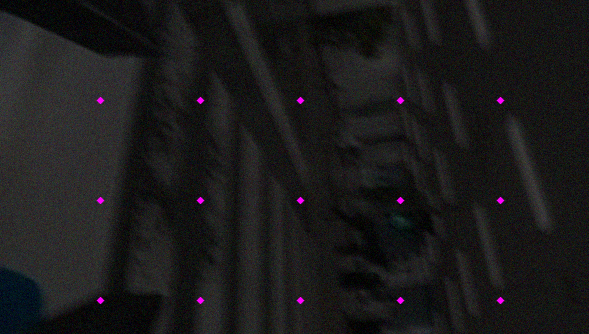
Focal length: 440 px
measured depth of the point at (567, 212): 3.56 m
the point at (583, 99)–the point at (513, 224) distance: 2.40 m
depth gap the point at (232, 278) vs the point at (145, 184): 0.95 m
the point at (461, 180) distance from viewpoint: 7.60 m
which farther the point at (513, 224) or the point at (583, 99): the point at (513, 224)
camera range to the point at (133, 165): 2.06 m
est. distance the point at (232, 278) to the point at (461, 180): 5.67 m
